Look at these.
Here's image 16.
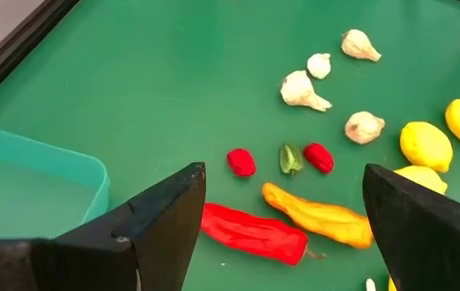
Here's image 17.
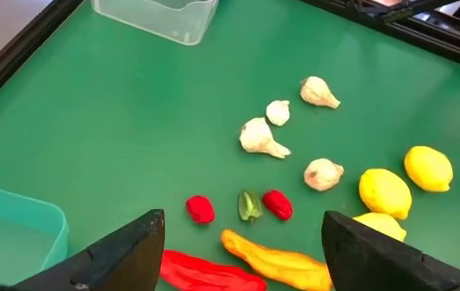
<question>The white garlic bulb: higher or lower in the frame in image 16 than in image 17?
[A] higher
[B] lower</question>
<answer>A</answer>
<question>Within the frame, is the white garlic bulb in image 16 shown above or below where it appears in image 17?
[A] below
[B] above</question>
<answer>B</answer>
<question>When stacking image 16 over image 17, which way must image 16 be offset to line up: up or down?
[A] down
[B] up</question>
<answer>A</answer>
